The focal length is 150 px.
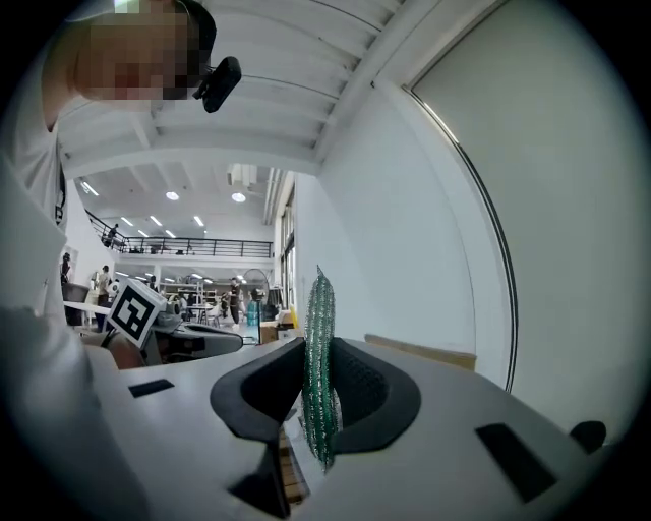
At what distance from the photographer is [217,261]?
5.321 m

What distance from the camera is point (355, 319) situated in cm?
97.2

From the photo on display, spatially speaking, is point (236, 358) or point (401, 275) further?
point (401, 275)

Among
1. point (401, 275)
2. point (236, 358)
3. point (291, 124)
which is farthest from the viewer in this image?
point (291, 124)

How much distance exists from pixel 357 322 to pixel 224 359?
99.3cm

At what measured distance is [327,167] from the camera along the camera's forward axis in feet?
5.023

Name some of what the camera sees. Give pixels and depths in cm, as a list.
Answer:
- scrubber (318, 356): 9.7 cm

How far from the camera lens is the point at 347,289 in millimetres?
1093

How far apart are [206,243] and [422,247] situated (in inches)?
272.43

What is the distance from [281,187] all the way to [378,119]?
428.7 centimetres

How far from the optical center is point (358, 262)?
39.09 inches

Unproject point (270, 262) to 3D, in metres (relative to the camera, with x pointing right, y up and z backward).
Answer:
(-2.225, -0.093, -6.074)

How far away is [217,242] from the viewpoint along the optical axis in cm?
538.0

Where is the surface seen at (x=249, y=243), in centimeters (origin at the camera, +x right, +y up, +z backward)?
(-303.1, 65.0, -585.8)

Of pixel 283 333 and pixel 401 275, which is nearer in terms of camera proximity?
pixel 401 275

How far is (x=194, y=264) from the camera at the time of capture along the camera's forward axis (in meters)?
4.970

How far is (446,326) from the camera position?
0.449 meters

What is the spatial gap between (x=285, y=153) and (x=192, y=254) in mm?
6020
